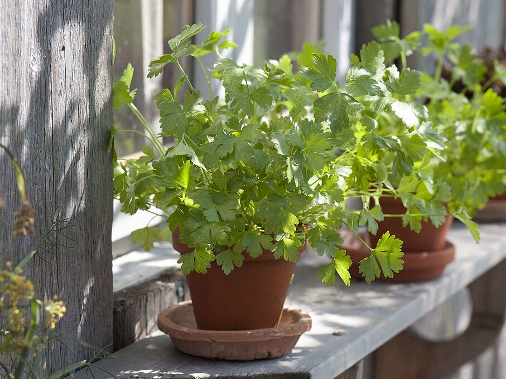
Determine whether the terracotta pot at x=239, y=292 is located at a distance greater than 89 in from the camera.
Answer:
No
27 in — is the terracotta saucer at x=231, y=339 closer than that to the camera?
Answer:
No
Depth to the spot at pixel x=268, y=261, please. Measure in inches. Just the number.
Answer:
46.8
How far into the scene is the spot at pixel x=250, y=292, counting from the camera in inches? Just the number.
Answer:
47.2
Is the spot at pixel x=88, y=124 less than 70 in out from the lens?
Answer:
Yes
